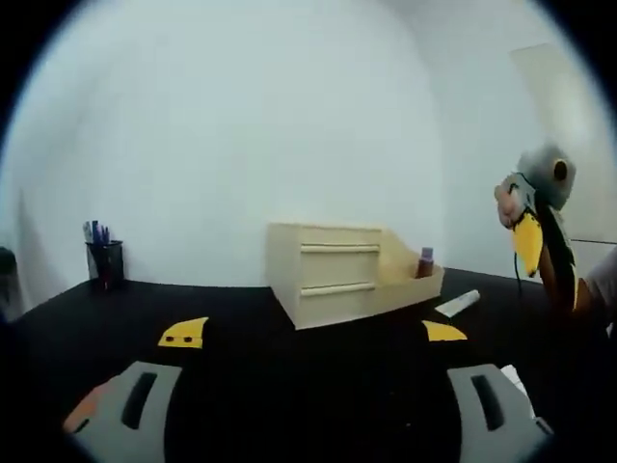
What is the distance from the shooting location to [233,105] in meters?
0.396

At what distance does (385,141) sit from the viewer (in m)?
0.561

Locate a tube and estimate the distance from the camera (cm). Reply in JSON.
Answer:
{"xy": [456, 302], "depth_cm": 30.6}

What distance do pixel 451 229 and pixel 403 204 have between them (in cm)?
29.4

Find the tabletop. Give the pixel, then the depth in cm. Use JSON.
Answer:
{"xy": [241, 338], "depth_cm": 22.4}

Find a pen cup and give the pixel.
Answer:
[104,261]

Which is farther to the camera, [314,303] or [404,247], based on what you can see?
[404,247]

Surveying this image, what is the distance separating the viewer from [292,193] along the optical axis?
468 millimetres

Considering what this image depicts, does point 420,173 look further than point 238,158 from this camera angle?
Yes

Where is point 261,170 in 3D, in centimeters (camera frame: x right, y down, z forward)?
(-11.5, -13.9, 43.7)

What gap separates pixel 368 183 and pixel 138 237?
0.608m

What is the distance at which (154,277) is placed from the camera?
356 millimetres

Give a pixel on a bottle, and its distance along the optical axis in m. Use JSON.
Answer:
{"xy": [424, 261], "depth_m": 0.399}

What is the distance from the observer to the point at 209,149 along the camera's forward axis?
15.26 inches

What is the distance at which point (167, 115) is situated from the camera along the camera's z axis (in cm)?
33.5

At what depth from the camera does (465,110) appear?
1.801ft

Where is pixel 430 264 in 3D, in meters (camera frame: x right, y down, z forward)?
(0.261, 0.073, 0.395)

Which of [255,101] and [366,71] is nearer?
[255,101]

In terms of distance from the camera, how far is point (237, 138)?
0.409 m

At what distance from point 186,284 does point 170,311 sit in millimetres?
148

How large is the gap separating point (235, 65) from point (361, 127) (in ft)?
1.321
